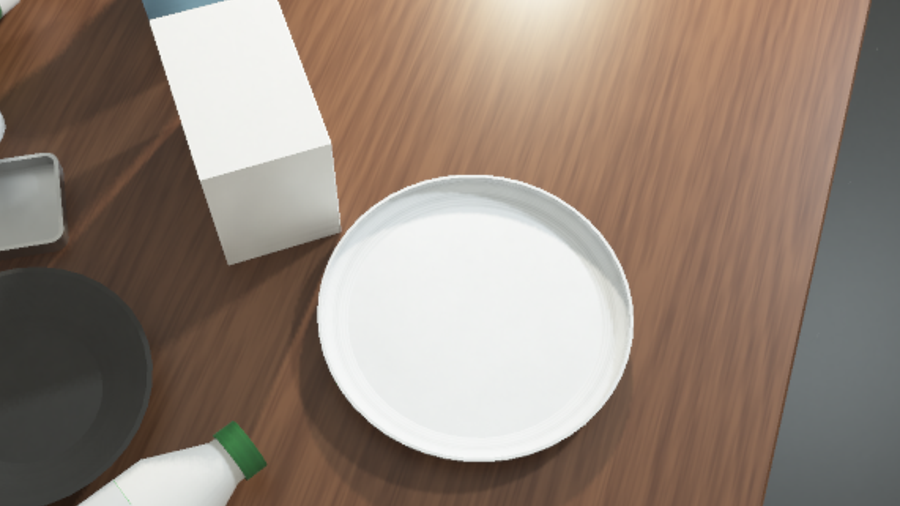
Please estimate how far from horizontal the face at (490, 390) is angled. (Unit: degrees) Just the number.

0

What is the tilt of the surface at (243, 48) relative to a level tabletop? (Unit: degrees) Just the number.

0

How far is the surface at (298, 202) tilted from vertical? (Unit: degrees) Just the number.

0

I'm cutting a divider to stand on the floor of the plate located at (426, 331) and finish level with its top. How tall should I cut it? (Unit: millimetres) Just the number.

10

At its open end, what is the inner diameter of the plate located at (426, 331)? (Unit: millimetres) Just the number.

179

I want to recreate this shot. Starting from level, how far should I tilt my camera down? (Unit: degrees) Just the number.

62

